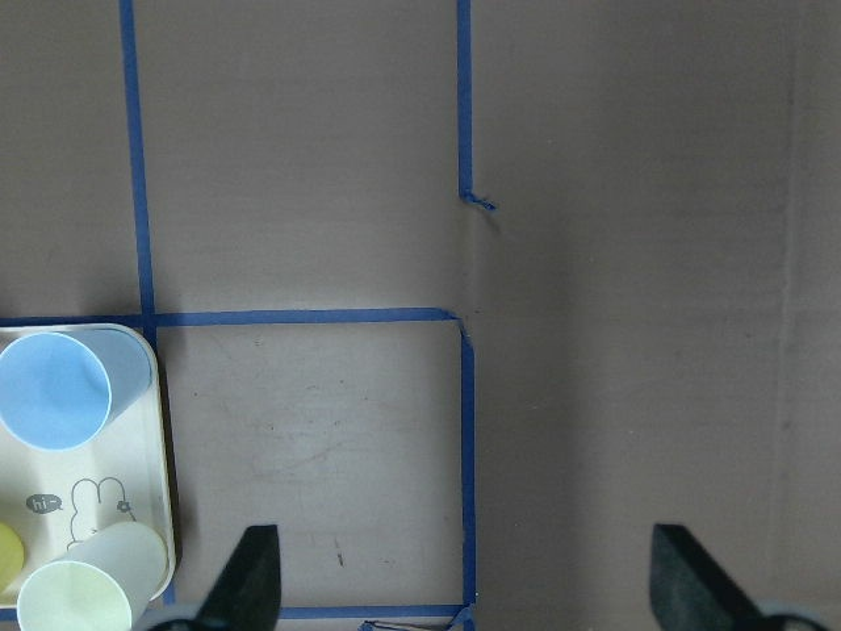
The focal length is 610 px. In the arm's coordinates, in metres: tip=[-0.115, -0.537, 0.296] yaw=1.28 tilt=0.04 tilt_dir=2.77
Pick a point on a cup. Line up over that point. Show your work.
Cup: at (68, 381)
Spot straight below the gripper: (442, 364)
Error right in the picture ≈ -0.274 m
Error up in the picture ≈ -0.004 m
Picture right, in the arm's axes = (cos(yaw), sin(yaw)) = (cos(1.28), sin(1.28)) = (0.287, 0.958)
Picture up, in the arm's axes = (-sin(yaw), cos(yaw)) = (-0.958, 0.287)
Move = error right × picture right + error up × picture up = -0.274 × (0.287, 0.958) + (-0.004) × (-0.958, 0.287) = (-0.075, -0.264) m
Goal = tip + move = (-0.115, -0.537) + (-0.075, -0.264) = (-0.190, -0.801) m
Length of the move = √((-0.075)² + (-0.264)²) = 0.274 m
Lined up before the move (within 0.02 m)? 0.274 ≥ 0.02, so no
